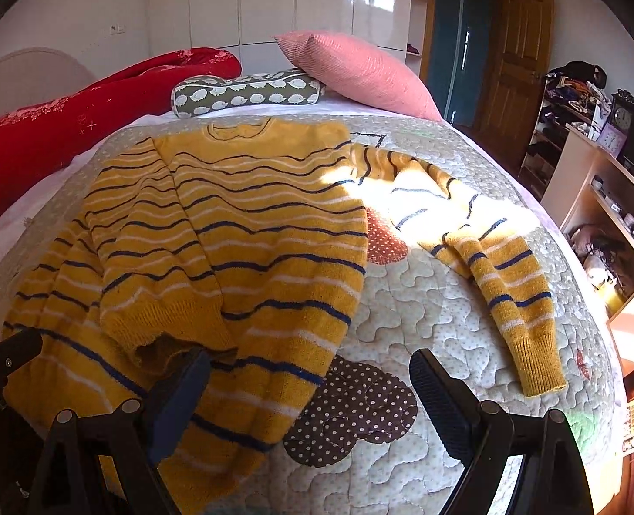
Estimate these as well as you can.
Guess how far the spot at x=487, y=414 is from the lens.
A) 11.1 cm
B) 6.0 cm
B
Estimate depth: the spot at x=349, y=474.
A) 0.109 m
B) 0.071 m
A
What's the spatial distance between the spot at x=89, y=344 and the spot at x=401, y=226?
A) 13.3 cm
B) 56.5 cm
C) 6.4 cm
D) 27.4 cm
D
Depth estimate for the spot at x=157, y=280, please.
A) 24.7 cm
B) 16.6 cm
B
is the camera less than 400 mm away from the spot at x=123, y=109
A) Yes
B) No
B
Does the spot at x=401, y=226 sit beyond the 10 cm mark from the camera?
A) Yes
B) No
A
